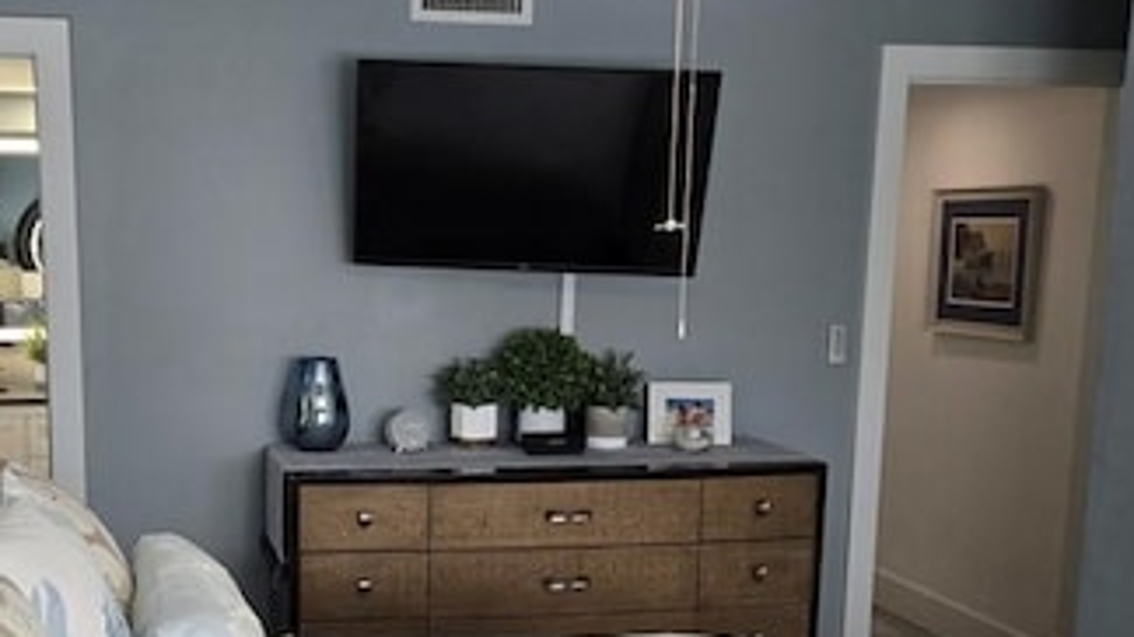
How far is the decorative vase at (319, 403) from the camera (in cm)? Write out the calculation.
Edge pixels: (315, 355), (315, 452)
Actual span ≈ 27.9 cm
Span in pixels = 452 - 355 = 97 px
Focal length ≈ 1430 px
Depth = focal length × actual span / span in pixels = 1430 × 27.9 / 97 = 411.3 cm
